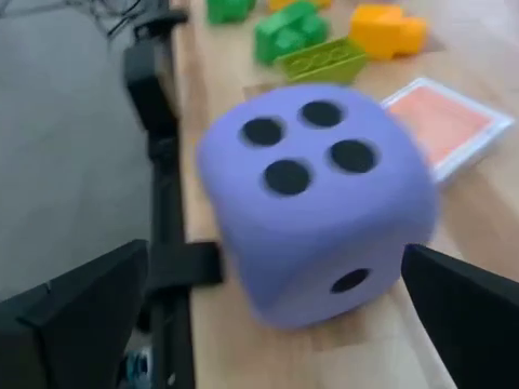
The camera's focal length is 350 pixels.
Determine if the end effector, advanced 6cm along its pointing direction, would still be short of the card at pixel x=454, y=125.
yes
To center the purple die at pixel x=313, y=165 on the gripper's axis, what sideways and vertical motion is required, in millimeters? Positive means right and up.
[13, 23]
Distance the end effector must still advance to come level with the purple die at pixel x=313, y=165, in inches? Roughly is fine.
1
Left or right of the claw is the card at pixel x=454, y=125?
right
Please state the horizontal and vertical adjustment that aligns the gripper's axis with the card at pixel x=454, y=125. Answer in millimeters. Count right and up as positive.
[117, 21]
